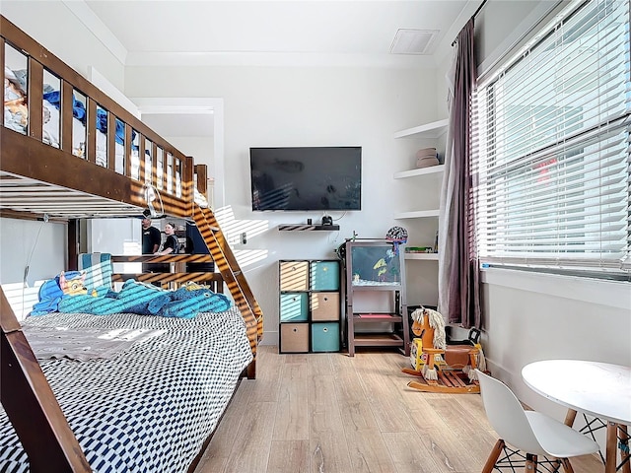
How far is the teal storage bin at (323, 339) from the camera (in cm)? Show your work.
Endpoints: (325, 322), (325, 352)
True span ≈ 26.2 cm
Apparent span = 352 - 322 = 30 px
Focal length ≈ 410 px
Distance from the camera = focal length * true span / apparent span = 410 * 26.2 / 30 = 358.1 cm
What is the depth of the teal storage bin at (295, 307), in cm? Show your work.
Endpoints: (294, 292), (294, 322)
True span ≈ 26.2 cm
Apparent span = 322 - 292 = 30 px
Distance from the camera = focal length * true span / apparent span = 410 * 26.2 / 30 = 358.1 cm
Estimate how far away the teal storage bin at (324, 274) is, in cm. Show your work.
Endpoints: (324, 260), (324, 291)
True span ≈ 27.1 cm
Apparent span = 291 - 260 = 31 px
Distance from the camera = focal length * true span / apparent span = 410 * 27.1 / 31 = 358.4 cm
